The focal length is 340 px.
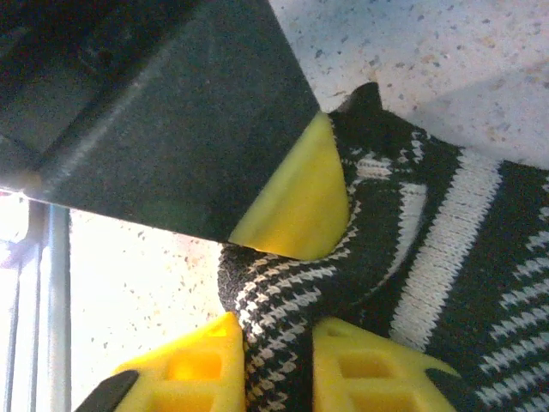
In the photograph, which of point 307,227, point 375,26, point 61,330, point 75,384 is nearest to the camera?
point 307,227

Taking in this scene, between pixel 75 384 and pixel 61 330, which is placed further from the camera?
pixel 61 330

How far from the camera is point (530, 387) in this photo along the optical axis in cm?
7.2

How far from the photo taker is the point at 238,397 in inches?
2.53

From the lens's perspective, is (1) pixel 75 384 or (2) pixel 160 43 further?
(1) pixel 75 384

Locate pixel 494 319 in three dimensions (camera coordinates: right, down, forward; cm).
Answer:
(5.0, 2.5, 7.6)

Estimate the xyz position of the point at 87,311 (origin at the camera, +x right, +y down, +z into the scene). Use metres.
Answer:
(-0.105, 0.057, 0.186)

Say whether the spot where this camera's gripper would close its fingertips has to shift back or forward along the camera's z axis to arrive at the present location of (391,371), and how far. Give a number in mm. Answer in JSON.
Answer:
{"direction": "back", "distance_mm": 25}

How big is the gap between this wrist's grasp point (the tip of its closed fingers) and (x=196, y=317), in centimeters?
5.9

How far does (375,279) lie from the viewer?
0.085m

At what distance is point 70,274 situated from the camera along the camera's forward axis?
0.209 metres

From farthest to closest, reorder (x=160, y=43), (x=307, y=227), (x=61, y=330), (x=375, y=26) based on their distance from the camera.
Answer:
1. (x=61, y=330)
2. (x=375, y=26)
3. (x=307, y=227)
4. (x=160, y=43)

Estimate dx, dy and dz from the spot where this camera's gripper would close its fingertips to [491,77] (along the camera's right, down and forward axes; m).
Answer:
(0.064, -0.074, 0.007)

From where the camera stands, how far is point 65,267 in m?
0.215

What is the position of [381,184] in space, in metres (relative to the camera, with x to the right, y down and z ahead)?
(0.028, -0.006, 0.088)

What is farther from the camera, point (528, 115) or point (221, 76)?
point (528, 115)

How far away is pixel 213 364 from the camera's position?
6.9 centimetres

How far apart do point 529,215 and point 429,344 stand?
0.039 metres

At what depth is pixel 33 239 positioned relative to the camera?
0.811 feet

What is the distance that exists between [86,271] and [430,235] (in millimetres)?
191

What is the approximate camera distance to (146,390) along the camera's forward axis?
0.059m

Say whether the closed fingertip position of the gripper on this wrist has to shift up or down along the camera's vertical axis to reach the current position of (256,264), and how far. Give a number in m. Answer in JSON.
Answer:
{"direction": "up", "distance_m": 0.020}

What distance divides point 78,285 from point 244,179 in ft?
0.588

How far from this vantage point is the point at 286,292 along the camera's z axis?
0.078 metres

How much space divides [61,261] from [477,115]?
0.797 feet

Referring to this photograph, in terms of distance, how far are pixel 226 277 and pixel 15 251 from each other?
0.786ft
